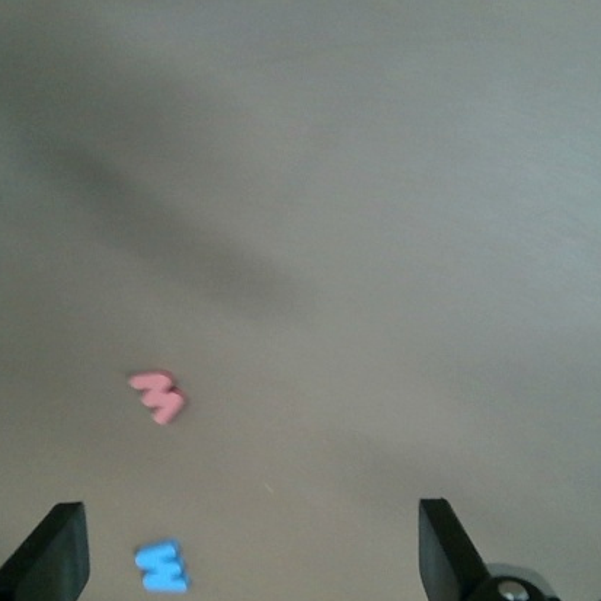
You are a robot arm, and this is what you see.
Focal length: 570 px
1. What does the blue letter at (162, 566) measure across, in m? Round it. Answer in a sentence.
To grasp the blue letter at (162, 566), the gripper must open about 0.03 m.
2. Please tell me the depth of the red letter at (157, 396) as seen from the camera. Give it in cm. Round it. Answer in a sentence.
The z-distance from the camera to the red letter at (157, 396) is 36 cm.
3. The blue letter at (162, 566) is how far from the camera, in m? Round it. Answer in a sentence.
The blue letter at (162, 566) is at a depth of 0.40 m.
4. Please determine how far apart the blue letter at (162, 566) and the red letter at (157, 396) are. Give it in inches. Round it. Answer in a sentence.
The blue letter at (162, 566) and the red letter at (157, 396) sit about 5 in from each other.
